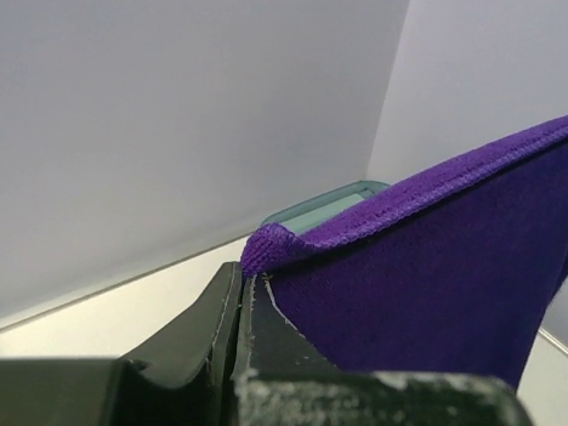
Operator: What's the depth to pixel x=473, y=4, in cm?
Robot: around 87.9 centimeters
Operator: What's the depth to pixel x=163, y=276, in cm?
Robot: around 91.5 centimeters
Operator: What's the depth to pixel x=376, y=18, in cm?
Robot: around 94.4 centimeters
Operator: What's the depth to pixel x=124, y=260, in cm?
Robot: around 91.2 centimeters
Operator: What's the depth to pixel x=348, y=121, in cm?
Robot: around 108.3 centimeters
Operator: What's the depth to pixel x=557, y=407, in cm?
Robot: around 79.0 centimeters
